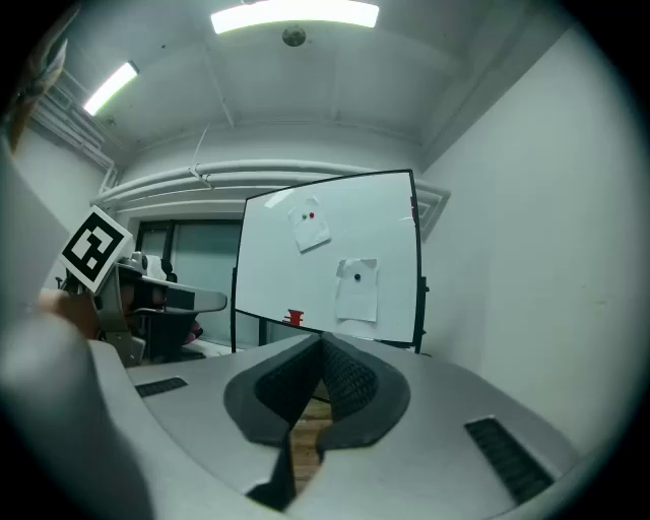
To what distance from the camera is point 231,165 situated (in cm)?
110.8

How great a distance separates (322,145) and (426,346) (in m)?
2.779

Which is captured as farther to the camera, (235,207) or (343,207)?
(235,207)

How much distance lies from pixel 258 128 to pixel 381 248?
242.8 centimetres

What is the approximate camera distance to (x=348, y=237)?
788 millimetres

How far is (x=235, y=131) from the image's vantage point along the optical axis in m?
1.703

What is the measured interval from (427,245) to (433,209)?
1.415 ft

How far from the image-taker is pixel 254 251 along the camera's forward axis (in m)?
1.011

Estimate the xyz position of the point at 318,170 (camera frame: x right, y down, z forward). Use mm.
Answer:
(-59, -757, 1221)

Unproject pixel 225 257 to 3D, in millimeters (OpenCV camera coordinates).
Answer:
(-1259, -2, 1752)

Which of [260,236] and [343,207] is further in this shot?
[260,236]

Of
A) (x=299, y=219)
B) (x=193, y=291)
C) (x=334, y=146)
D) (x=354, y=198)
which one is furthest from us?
(x=334, y=146)

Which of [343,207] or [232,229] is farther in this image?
[232,229]

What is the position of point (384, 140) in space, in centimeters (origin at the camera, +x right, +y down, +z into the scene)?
(87.4, -173.1, 186.4)

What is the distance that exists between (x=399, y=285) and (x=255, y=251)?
913mm

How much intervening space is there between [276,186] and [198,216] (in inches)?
46.72

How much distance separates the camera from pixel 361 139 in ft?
6.015

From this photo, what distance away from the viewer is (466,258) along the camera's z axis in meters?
1.080

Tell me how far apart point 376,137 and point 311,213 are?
1977mm

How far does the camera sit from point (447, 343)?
113.4 cm

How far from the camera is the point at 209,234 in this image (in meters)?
1.764

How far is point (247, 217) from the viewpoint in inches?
43.00

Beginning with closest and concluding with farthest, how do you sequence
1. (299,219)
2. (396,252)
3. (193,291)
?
(193,291) → (396,252) → (299,219)
